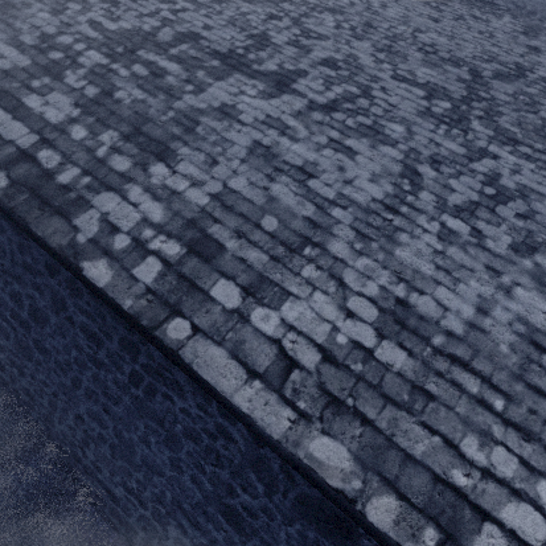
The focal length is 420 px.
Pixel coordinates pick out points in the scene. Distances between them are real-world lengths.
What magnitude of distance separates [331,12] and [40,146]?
5.47 metres

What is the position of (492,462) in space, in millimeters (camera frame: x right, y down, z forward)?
(1945, 1654, 3821)

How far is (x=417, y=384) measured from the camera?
4.14 meters

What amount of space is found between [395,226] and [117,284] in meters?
3.23

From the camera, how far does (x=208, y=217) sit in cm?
509

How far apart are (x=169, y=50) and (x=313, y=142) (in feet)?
10.2

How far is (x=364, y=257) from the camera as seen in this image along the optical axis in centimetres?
479

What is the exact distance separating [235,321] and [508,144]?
444 centimetres

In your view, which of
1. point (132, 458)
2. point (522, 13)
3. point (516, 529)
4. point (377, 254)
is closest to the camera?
point (516, 529)

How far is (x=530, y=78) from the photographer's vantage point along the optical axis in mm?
6359

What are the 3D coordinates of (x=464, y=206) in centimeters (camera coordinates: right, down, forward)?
(237, -82, 507)

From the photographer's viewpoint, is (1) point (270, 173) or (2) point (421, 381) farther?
(1) point (270, 173)

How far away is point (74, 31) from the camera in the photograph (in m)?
7.00

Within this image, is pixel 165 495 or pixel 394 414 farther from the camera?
pixel 165 495

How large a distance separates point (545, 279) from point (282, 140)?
361cm

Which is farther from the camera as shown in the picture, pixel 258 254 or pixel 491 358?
pixel 258 254

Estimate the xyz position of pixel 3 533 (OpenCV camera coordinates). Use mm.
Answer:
(-2788, 2677, 4791)

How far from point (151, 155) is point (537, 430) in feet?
17.4

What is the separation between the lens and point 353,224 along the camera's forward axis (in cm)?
499

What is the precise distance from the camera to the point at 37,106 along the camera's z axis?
6.04 m

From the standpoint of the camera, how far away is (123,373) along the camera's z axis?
5.03 meters

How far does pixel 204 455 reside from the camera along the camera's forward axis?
4666 millimetres

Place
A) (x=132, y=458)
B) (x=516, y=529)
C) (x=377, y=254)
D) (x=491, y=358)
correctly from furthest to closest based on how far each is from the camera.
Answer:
(x=132, y=458)
(x=377, y=254)
(x=491, y=358)
(x=516, y=529)
